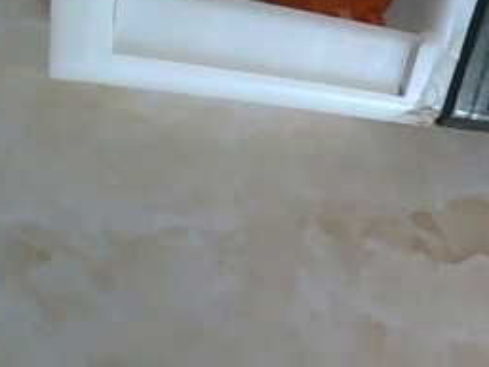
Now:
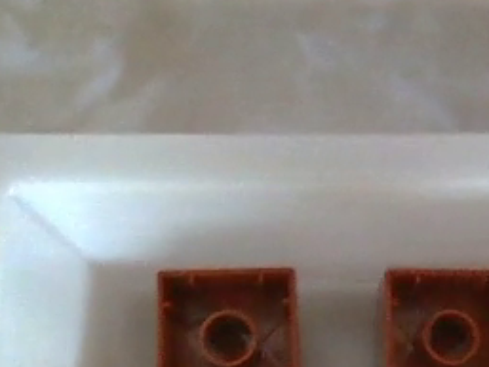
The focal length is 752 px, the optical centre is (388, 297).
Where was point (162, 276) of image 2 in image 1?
out of view
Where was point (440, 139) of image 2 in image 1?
out of view
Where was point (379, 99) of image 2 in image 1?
out of view
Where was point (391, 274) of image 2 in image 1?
out of view
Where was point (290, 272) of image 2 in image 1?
out of view
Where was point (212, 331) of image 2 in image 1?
out of view
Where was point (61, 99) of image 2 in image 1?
out of view
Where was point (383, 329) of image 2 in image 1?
out of view
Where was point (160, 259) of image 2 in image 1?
out of view
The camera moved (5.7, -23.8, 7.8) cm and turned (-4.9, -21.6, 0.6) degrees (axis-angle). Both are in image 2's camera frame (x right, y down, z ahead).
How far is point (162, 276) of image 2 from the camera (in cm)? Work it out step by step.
Match in image 1: out of view, so can't triangulate
Depth: about 17.0 cm
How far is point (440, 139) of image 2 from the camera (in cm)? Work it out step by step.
Match in image 1: out of view, so can't triangulate
Depth: about 12.9 cm
